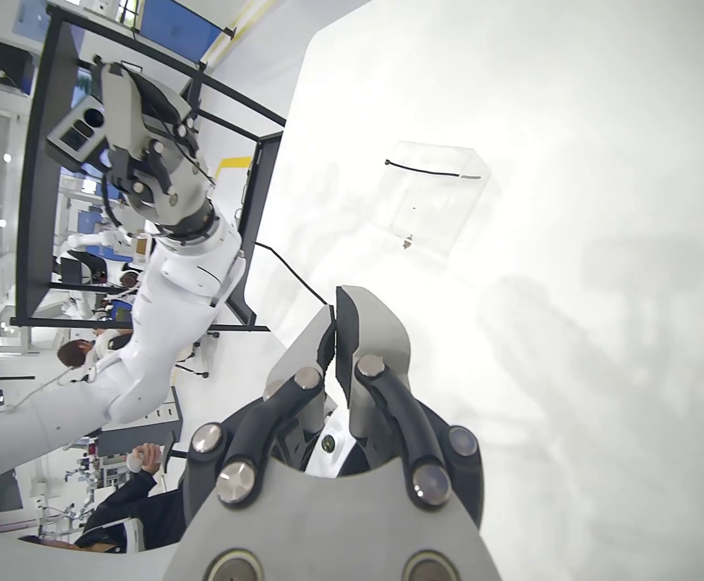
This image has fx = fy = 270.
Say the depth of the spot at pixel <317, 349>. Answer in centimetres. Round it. 9 centimetres
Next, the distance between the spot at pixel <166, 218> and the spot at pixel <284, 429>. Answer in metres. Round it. 0.24 metres
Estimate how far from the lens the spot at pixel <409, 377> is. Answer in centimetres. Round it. 30 centimetres
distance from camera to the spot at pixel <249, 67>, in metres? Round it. 2.37 metres
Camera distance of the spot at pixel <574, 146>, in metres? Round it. 0.20 metres
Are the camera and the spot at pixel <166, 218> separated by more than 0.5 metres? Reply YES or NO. NO
